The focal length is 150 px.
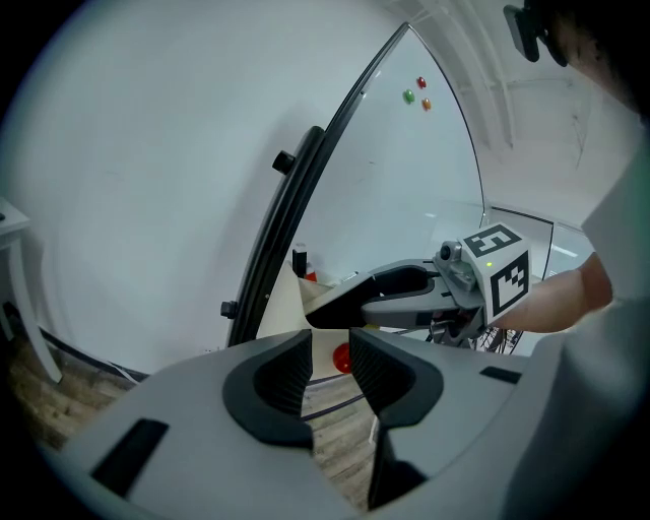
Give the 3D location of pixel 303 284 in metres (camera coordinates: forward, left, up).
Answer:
(0.154, 0.023, -0.028)

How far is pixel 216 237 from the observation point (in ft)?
0.540

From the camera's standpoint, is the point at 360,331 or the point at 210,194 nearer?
the point at 360,331

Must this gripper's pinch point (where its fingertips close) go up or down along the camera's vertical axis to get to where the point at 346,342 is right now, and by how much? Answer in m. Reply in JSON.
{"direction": "down", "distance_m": 0.034}

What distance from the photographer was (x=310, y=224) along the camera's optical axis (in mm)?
196

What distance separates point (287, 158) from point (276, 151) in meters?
0.024

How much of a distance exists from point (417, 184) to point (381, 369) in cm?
35.4

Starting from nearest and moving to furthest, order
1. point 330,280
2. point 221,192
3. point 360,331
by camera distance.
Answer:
point 360,331, point 221,192, point 330,280

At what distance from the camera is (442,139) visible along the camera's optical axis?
0.966 feet

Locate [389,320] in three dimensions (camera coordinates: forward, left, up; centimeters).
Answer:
(13.5, -6.1, -6.0)

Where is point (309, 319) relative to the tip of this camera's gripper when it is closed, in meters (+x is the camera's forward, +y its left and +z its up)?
(0.033, 0.024, -0.007)

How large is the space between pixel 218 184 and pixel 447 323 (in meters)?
0.297

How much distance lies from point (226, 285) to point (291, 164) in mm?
176

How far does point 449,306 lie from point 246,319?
0.224 metres

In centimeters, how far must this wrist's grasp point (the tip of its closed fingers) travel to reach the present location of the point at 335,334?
3.3

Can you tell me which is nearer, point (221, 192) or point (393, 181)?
point (221, 192)

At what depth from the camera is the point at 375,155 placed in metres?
0.211

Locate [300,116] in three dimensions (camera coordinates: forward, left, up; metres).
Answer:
(0.150, 0.032, 0.176)

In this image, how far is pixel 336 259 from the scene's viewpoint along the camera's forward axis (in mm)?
235

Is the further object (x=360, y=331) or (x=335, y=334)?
(x=335, y=334)

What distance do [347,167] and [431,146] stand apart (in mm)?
274

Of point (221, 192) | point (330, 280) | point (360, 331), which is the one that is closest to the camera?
point (360, 331)

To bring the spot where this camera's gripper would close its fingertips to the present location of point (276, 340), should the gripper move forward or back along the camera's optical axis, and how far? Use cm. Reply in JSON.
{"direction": "back", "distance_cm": 3.0}

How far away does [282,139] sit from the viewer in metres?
0.154

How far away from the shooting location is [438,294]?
0.427 feet

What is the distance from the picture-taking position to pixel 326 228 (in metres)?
0.209

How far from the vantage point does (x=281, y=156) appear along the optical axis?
149 millimetres
